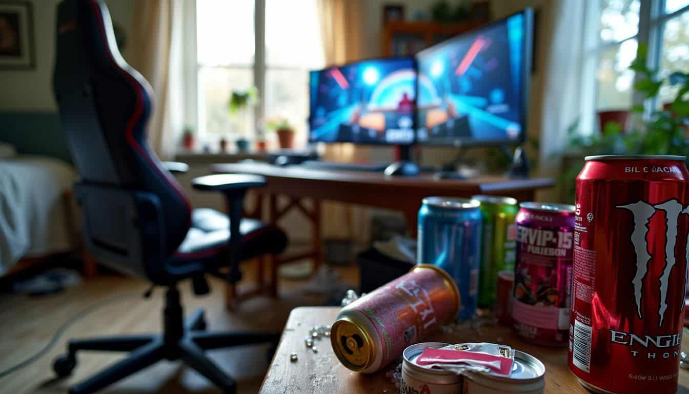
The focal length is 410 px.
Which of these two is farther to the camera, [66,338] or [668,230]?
[66,338]

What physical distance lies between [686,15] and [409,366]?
2267 mm

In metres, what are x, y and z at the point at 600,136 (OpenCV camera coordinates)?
(1.26, -0.30, 2.01)

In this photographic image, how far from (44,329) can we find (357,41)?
245 cm

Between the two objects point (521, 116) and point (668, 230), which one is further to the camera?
point (521, 116)

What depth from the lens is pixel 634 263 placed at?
1.07 feet

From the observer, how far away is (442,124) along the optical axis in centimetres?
140

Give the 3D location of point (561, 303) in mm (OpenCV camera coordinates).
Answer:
(241, 119, 456)

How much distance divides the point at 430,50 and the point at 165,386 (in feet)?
4.79

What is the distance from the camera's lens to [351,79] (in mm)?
1711

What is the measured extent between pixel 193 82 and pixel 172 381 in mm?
2411

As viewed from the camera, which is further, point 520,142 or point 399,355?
point 520,142

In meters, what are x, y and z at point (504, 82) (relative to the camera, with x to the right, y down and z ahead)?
(0.44, -0.31, 1.12)

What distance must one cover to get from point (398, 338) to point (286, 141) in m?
2.77

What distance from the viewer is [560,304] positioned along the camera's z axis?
1.50ft

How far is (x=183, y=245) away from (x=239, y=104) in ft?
6.14

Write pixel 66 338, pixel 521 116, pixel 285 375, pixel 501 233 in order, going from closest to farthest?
pixel 285 375 < pixel 501 233 < pixel 521 116 < pixel 66 338

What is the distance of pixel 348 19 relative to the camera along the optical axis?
288 centimetres

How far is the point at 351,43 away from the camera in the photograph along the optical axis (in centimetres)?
289

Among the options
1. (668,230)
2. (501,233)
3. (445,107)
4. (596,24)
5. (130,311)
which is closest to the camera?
(668,230)

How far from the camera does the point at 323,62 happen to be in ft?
9.63

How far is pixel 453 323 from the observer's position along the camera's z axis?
529 mm

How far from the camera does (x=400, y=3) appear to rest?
304cm
